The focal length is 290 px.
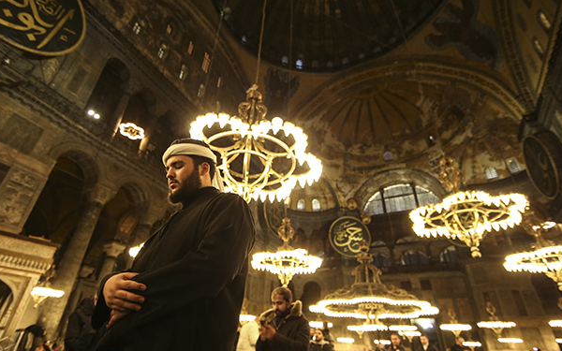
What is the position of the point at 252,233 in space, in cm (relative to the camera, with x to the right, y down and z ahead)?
(-12, 23, 120)

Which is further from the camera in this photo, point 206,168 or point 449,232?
point 449,232

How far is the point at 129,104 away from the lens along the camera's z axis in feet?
32.2

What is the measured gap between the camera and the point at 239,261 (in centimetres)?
107

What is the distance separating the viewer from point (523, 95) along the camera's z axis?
1102cm

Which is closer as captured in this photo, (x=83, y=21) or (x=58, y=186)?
(x=83, y=21)

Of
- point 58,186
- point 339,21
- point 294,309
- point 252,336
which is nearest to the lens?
point 294,309

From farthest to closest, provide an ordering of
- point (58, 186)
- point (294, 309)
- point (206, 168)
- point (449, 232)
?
1. point (58, 186)
2. point (449, 232)
3. point (294, 309)
4. point (206, 168)

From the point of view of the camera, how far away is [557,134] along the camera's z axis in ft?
32.7

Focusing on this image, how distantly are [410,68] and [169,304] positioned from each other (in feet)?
55.5

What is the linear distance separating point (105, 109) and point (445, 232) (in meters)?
10.7

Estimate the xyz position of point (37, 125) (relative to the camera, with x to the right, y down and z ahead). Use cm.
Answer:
(-554, -114, 641)

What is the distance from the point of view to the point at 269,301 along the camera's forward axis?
14.6 m

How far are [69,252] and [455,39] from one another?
635 inches

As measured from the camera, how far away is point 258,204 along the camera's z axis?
1484cm

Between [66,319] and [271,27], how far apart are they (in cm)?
1481

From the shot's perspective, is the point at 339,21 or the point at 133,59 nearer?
the point at 133,59

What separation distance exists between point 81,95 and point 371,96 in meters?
14.6

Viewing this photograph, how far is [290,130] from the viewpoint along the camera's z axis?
15.3 ft

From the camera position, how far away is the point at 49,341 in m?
6.30

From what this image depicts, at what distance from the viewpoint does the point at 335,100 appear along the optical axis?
1693cm

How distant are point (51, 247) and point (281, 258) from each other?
16.3ft

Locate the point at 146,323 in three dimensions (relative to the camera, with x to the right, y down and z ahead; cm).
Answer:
(-42, 46, 93)
